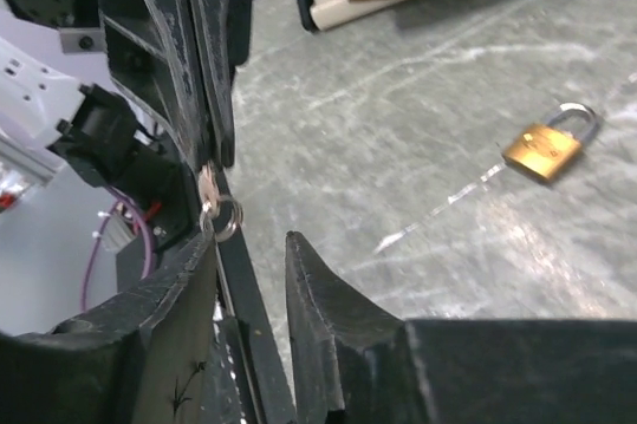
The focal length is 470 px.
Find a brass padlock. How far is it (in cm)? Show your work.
Pixel: (544, 149)
Edges: (537, 123), (572, 158)
Apparent span = sqrt((572 - 537)**2 + (158 - 123)**2) = 49 px
Actual span ~ 3.4 cm
Depth = focal length * actual span / apparent span = 470 * 3.4 / 49 = 32.6 cm
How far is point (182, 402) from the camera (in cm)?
9.6
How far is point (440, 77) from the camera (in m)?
0.406
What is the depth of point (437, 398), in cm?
3.0
